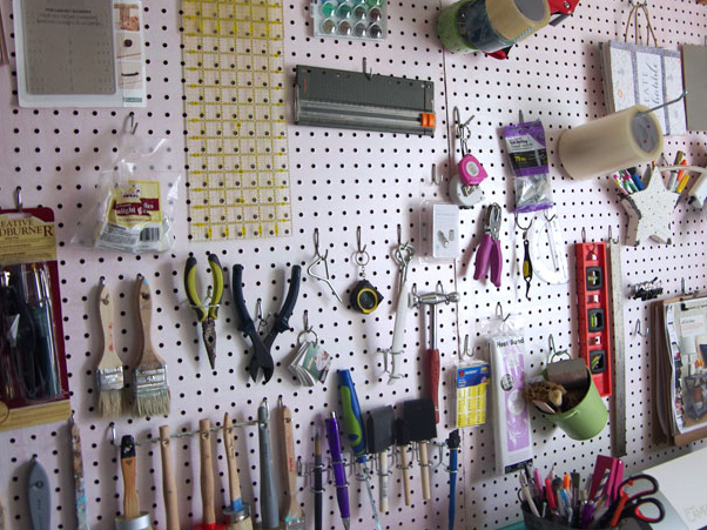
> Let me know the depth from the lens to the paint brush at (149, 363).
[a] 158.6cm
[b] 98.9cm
b
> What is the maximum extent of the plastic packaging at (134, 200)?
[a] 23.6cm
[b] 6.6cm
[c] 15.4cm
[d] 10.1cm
c
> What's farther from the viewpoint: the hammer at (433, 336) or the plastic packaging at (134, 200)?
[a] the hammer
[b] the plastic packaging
a
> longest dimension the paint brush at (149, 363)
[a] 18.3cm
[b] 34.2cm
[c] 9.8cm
a
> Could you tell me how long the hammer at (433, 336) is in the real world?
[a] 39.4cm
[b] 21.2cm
b
